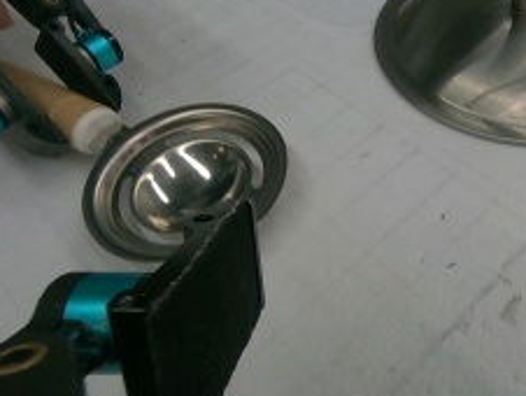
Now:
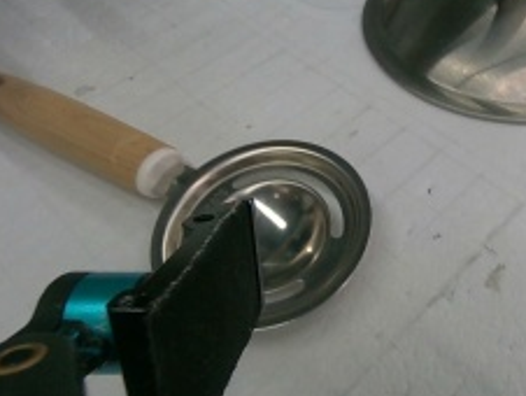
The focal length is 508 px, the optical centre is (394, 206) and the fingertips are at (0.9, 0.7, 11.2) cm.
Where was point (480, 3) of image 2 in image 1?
[493, 20]
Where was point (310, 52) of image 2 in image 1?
[321, 69]
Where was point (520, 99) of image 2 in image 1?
out of view
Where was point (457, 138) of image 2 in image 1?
[471, 161]
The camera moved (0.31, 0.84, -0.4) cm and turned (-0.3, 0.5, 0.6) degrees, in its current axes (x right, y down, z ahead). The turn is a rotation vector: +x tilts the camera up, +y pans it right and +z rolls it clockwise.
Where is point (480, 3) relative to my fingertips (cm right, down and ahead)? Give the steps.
Match in image 1: (493, 20)
Lens distortion: small, but there's too little parallax to triangulate reliably
Depth ~ 24.6 cm
Right of the camera = (x - centre x) * depth / focal length = (480 - 394) * 24.6 / 508 = 4.2 cm
Down from the camera = (y - centre y) * depth / focal length = (3 - 206) * 24.6 / 508 = -9.8 cm
From the fingertips = (right, down, depth) - fingertips = (4.2, -9.8, 24.6) - (0.9, 0.7, 11.2) = (3.3, -10.5, 13.4) cm
If I closed now, would that point be between the fingertips? no
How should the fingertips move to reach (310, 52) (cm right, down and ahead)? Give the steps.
Match in image 1: (321, 69)
Lens distortion: small
Corrected for the turn = (321, 69) rotated by (0.3, -0.5, -0.6) degrees = (315, 67)
Shift in y = 67 - 52 = 15 px
Pixels from centre = 67 - 206 = -139 px
Depth = (focal length * move down - pixels from centre * move ahead) / shift = (508 * 0.84 - (-139) * (-0.4)) / 15 = (426.72 - 55.6) / 15 = 371.12 / 15 = 24.7 cm
Right of the camera = (x - centre x) * depth / focal length = (310 - 394) * 24.7 / 508 = -4.1 cm
Down from the camera = (y - centre y) * depth / focal length = (52 - 206) * 24.7 / 508 = -7.5 cm
From the fingertips = (right, down, depth) - fingertips = (-4.1, -7.5, 24.7) - (0.9, 0.7, 11.2) = (-5.0, -8.2, 13.5) cm
If I closed now, would that point be between the fingertips? no
